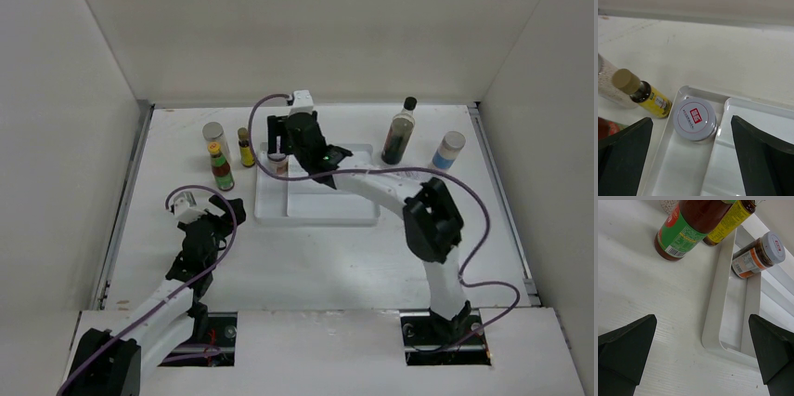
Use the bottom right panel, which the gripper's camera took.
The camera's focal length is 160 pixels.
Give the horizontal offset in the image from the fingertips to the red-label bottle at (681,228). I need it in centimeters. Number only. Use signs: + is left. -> +2.6
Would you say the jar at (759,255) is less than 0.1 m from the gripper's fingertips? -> No.
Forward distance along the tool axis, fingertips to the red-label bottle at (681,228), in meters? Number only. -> 0.110
